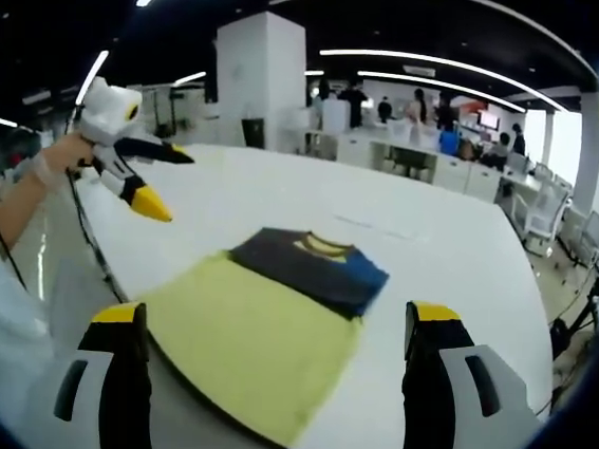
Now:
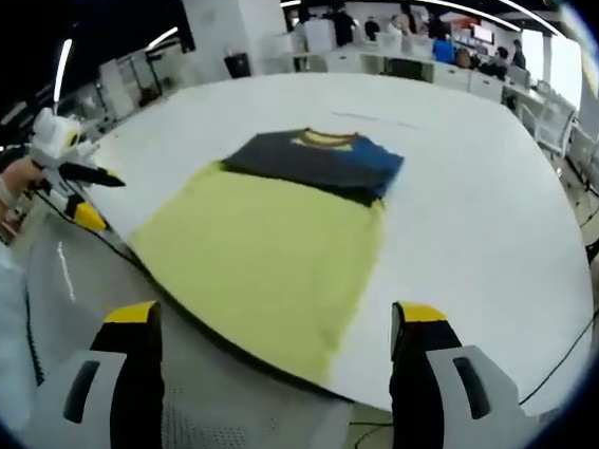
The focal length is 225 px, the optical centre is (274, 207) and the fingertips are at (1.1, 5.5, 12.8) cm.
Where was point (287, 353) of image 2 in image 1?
[267, 424]
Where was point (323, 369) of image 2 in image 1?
[293, 438]
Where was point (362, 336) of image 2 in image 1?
[327, 420]
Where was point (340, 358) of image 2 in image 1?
[308, 433]
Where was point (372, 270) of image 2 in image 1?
[344, 375]
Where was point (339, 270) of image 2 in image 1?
[316, 372]
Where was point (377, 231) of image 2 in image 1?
[353, 344]
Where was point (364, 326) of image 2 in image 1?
[330, 415]
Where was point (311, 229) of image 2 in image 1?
[298, 335]
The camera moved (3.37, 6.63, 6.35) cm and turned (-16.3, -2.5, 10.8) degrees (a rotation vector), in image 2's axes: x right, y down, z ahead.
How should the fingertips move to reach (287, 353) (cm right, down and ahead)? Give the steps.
Same point in image 1: (267, 424)
Lens distortion: too large to triangulate
Depth ≈ 18.2 cm
Right of the camera ≈ 1.3 cm
Down from the camera ≈ 14.0 cm
From the fingertips = (right, down, depth) − fingertips = (1.3, 14.0, 18.2) − (1.1, 5.5, 12.8) = (0.2, 8.5, 5.4) cm
Between the fingers? no
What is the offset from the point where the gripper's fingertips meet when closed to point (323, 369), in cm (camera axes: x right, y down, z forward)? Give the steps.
Same point in image 1: (293, 438)
Lens distortion: too large to triangulate
Depth ≈ 16.3 cm
Right of the camera ≈ 4.5 cm
Down from the camera ≈ 14.8 cm
From the fingertips = (right, down, depth) − fingertips = (4.5, 14.8, 16.3) − (1.1, 5.5, 12.8) = (3.4, 9.3, 3.5) cm
Between the fingers? no
